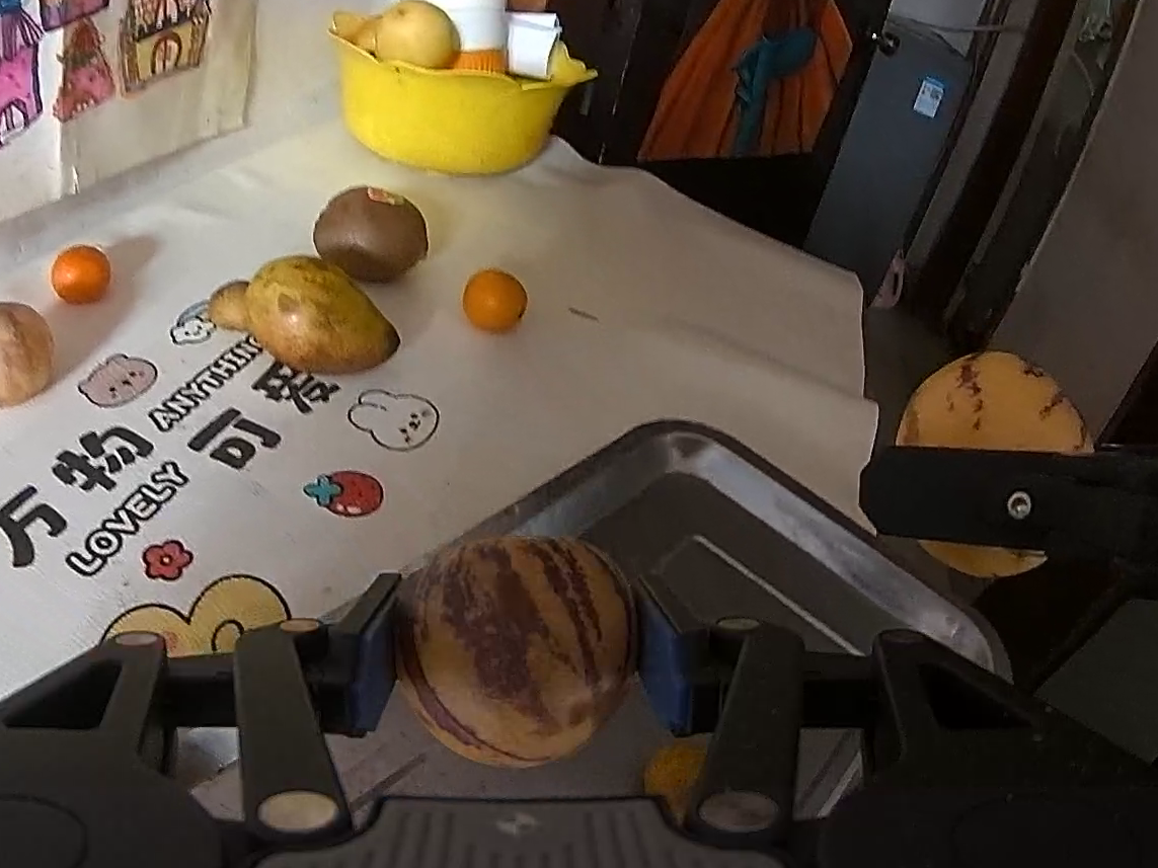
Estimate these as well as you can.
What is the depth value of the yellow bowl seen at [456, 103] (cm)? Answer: 49.8 cm, roughly.
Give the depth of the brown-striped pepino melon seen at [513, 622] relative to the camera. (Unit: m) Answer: 0.124 m, roughly.
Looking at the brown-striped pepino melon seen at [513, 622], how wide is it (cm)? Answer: That'd be about 4.2 cm.
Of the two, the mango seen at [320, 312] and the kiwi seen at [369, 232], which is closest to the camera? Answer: the mango
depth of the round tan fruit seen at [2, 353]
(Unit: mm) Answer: Roughly 264 mm.
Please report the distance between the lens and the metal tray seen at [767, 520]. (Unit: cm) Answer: Roughly 32.8 cm.
